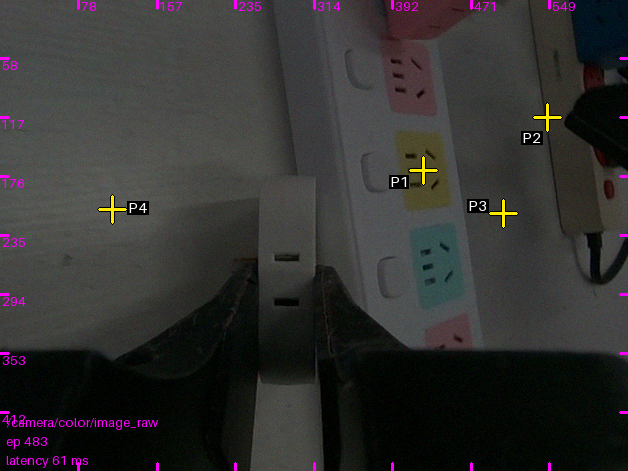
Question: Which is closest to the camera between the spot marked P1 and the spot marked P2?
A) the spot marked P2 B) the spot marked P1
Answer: B)

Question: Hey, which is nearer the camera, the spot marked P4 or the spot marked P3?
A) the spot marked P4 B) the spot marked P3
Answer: A)

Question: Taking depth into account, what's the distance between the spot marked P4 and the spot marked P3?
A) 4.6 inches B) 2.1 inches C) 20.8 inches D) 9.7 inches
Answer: D)

